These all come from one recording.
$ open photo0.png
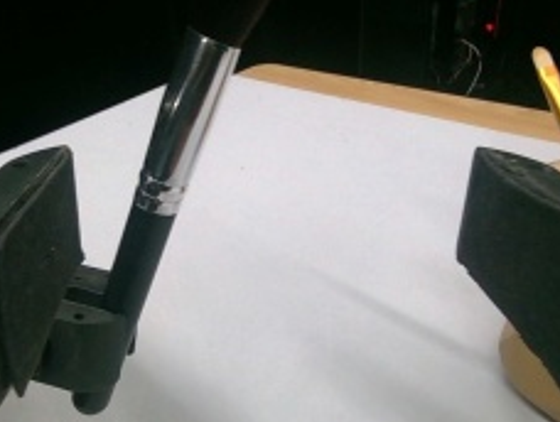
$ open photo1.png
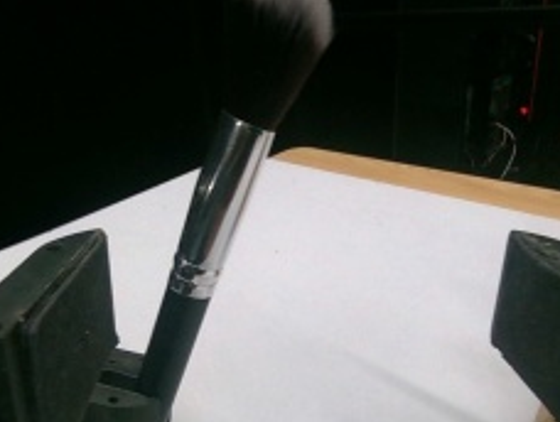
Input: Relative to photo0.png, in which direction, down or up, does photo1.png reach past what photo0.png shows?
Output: up
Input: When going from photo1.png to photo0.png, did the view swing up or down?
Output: down
